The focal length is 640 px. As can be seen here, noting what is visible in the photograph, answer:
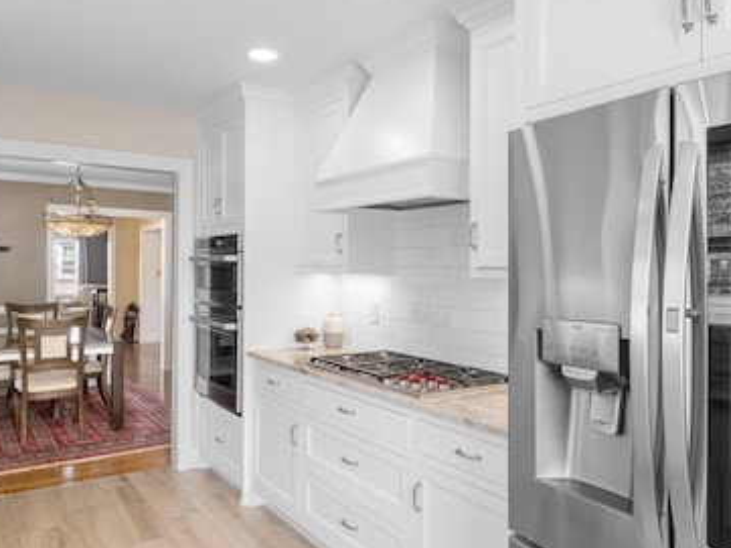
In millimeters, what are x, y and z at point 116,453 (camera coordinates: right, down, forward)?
(-1792, 1297, 4598)

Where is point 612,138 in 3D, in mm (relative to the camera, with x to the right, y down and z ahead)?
(536, -294, 1398)

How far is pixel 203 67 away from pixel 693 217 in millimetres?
2756

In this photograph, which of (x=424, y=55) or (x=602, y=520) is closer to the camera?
(x=602, y=520)

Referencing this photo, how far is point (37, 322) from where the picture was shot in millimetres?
4789

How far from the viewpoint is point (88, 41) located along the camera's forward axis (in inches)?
117

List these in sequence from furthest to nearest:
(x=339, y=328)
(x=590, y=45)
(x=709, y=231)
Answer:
(x=339, y=328) > (x=590, y=45) > (x=709, y=231)

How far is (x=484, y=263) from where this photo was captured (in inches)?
93.2

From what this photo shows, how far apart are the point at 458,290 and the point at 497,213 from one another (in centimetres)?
85

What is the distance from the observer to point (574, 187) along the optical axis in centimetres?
149

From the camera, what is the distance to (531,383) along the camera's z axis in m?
1.60

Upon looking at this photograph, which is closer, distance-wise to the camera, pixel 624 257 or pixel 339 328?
pixel 624 257

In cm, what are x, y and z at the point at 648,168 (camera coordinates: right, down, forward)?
(57, -21, 130)

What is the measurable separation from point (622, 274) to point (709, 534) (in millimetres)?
528

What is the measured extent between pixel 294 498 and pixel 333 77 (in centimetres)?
222

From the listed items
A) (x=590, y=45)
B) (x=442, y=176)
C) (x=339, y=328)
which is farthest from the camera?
(x=339, y=328)

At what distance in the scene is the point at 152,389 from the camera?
7197 mm

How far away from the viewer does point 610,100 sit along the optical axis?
1.50 metres

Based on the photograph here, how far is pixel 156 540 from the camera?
319cm

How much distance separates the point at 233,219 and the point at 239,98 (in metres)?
0.71

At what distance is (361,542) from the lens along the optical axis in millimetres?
2732

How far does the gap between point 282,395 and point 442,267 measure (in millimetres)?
1081

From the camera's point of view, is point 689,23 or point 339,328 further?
point 339,328
